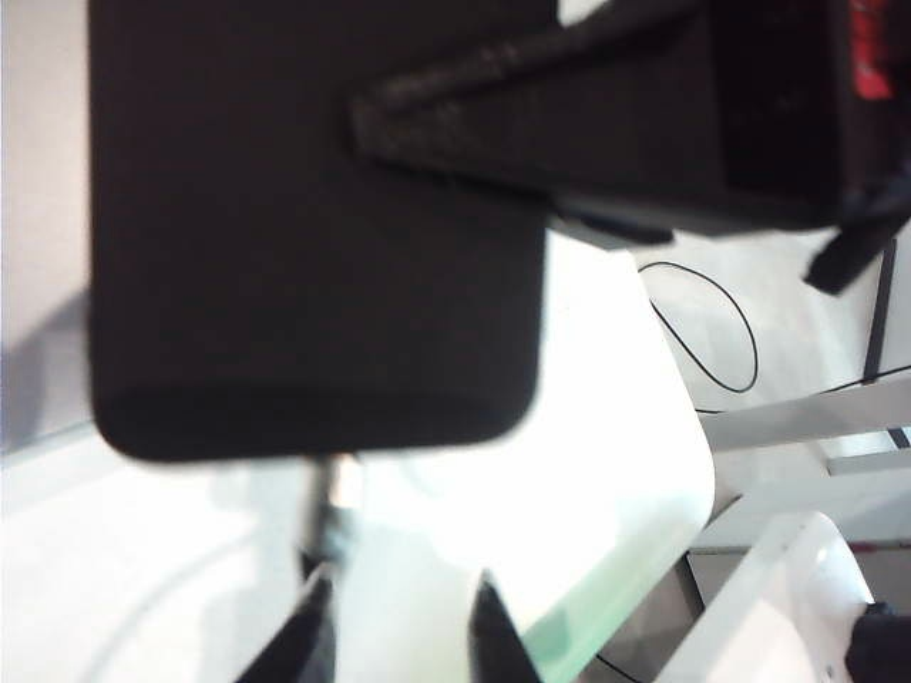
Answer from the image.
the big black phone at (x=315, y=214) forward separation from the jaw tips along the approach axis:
40 mm
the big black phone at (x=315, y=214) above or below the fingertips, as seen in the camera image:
Above
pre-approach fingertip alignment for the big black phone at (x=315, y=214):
Left 17 mm and up 46 mm
